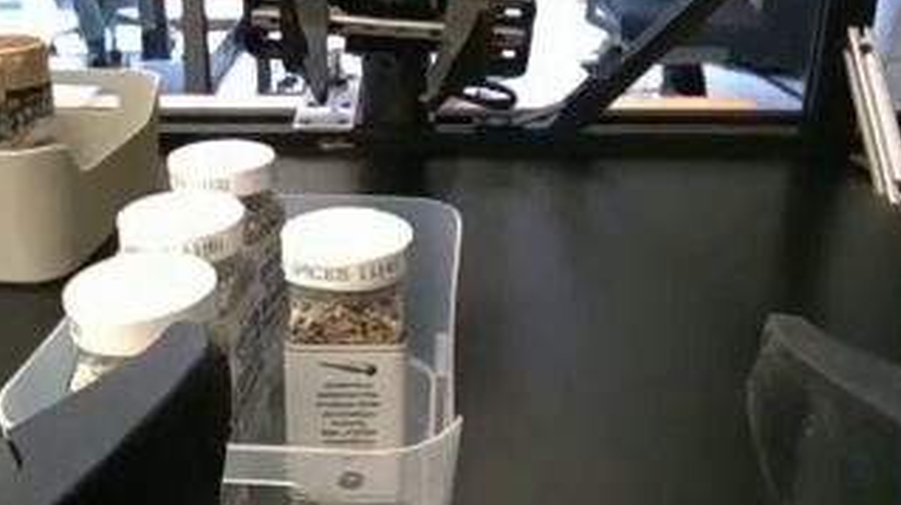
A gripper closing on the white round lid at (343, 241) needs an opening of about 4 centimeters.
The distance between the camera and the white round lid at (343, 241) comes out to 31 centimeters.
